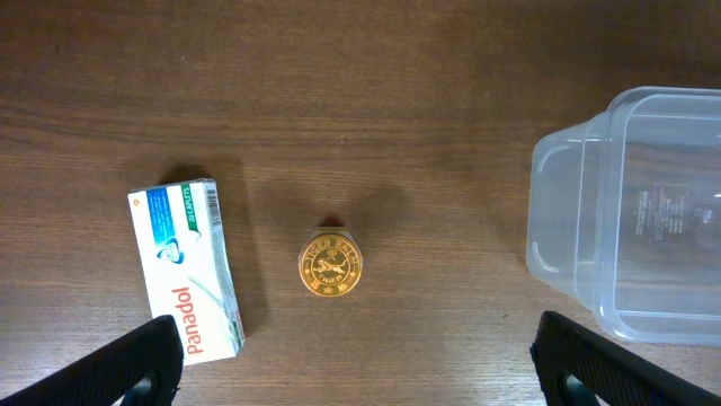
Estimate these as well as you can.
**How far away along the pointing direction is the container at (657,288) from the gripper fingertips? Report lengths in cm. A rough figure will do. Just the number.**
17

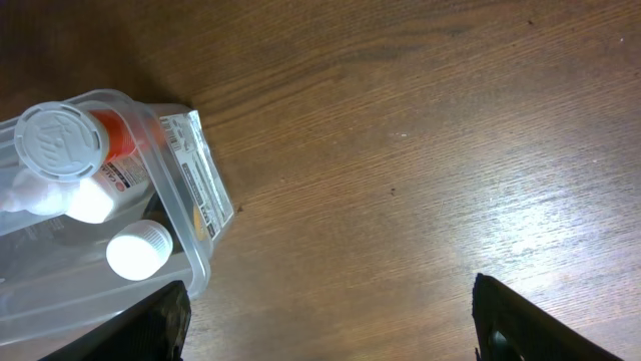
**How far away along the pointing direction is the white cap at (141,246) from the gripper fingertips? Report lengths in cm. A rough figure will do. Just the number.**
7

